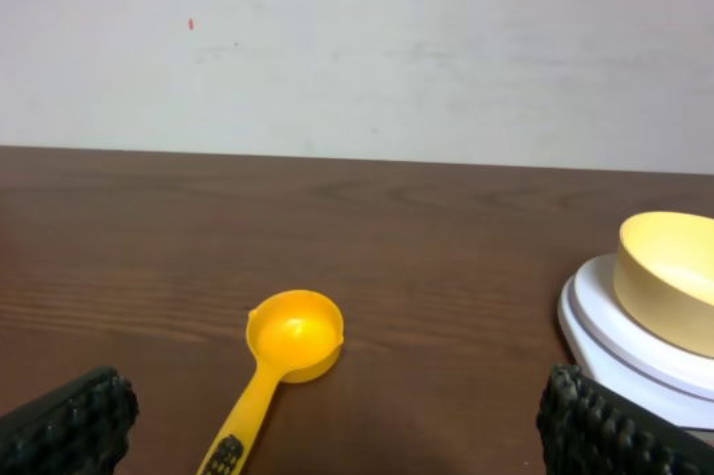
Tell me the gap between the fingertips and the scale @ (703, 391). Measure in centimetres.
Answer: About 27.5 cm from the scale @ (703, 391).
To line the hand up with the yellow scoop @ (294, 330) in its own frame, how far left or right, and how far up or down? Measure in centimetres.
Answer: Move 3.2 cm to the left and 12.0 cm down.
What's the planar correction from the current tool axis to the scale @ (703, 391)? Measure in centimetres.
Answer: Aligning the claw with the scale @ (703, 391) in gripper coordinates takes 21.6 cm to the right and 12.0 cm down.
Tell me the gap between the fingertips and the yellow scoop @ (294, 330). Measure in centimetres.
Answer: About 21.7 cm from the yellow scoop @ (294, 330).
